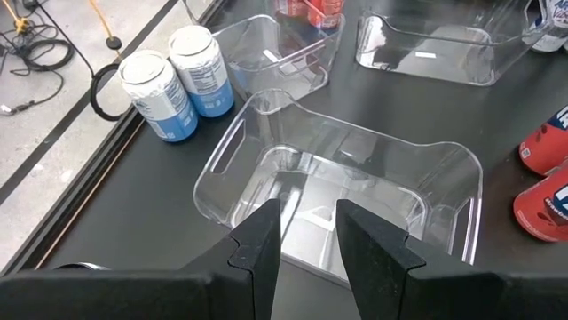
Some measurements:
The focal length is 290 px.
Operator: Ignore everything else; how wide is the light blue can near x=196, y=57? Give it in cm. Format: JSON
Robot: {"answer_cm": 5.9}
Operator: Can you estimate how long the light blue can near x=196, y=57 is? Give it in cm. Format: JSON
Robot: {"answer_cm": 12.9}
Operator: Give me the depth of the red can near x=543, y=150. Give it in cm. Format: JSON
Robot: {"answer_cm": 35.7}
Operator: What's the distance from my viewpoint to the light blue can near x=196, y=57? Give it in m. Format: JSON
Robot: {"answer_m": 0.354}
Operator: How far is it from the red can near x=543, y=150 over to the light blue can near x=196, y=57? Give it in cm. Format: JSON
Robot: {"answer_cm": 44.9}
